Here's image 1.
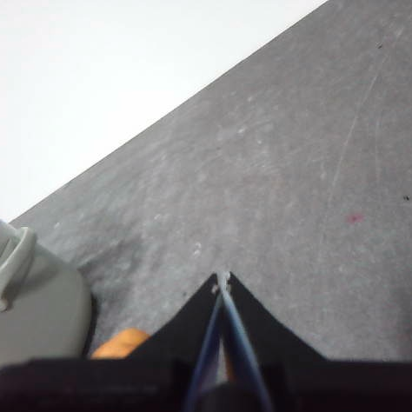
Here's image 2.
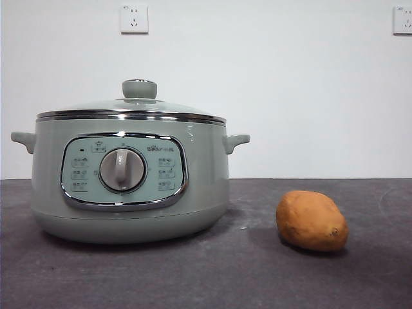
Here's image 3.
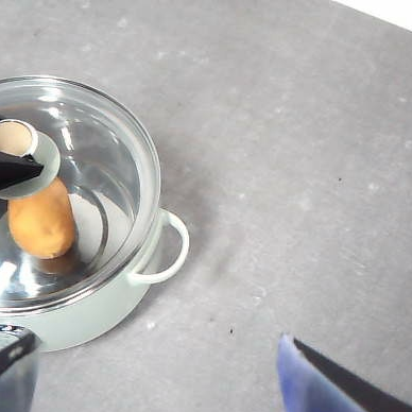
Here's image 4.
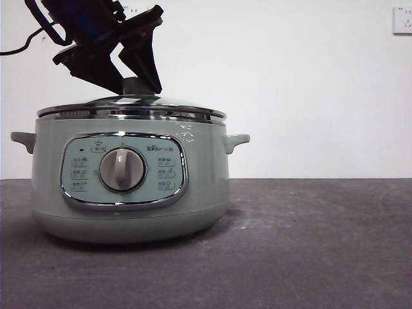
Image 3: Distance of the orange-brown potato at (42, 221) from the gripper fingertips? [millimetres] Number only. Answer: 333
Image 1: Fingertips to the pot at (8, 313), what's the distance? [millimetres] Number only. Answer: 247
